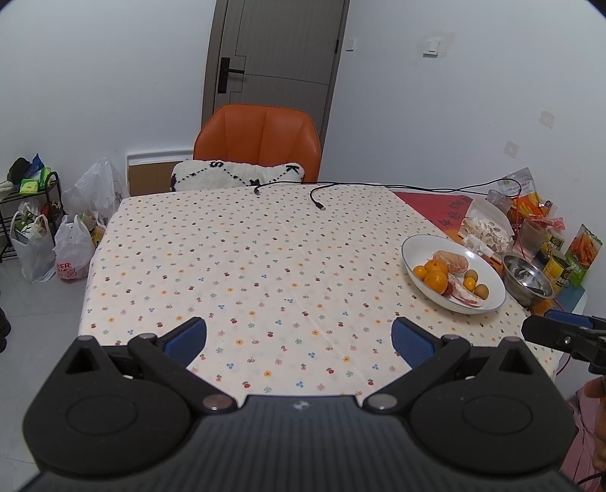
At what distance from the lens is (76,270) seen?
1136 mm

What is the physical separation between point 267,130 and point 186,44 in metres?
0.939

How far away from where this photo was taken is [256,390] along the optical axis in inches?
9.76

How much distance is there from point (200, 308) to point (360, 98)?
5.377ft

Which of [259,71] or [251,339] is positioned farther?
[259,71]

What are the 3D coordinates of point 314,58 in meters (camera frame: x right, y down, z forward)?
(0.091, -1.301, 1.557)

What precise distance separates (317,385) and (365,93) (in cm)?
166.1

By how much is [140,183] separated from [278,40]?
1.246 metres

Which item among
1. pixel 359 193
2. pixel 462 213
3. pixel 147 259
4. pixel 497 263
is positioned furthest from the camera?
pixel 462 213

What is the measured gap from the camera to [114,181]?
1301mm

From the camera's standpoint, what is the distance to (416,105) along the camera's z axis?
1148 mm

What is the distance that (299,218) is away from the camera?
0.559 metres

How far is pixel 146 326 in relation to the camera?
0.283 meters

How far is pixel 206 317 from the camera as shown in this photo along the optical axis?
315mm

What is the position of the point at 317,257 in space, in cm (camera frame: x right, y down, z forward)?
(2.6, 0.8, 45.0)

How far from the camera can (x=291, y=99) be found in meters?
1.683

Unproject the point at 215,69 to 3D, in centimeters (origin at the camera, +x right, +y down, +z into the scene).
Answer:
(-51.4, -109.8, 136.9)

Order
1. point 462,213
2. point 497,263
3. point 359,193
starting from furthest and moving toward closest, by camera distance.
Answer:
point 462,213 > point 359,193 > point 497,263

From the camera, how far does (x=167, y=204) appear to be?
1.726ft

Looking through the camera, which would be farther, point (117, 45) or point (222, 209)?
point (117, 45)

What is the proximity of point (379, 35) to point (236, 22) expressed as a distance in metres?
0.848

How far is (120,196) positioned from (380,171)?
1497 millimetres

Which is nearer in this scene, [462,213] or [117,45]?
[462,213]
